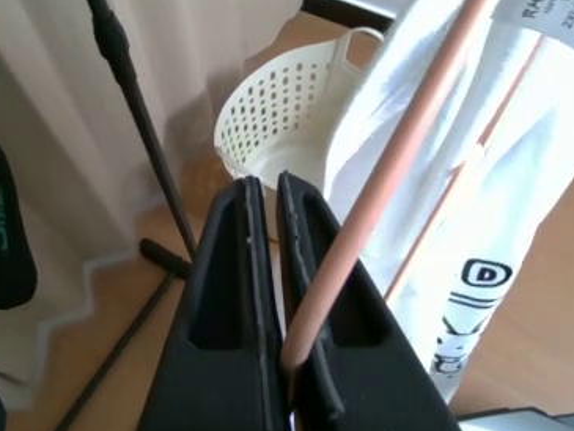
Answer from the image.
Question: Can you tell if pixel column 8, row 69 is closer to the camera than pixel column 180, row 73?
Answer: yes

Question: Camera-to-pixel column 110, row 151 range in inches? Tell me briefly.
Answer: Close to 41.8 in.

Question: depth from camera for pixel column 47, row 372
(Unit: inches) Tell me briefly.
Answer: Close to 46.2 in.

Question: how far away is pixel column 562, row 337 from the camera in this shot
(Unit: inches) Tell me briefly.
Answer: 46.8 in from the camera.

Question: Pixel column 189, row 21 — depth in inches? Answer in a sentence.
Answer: Pixel column 189, row 21 sits about 41.7 in away.

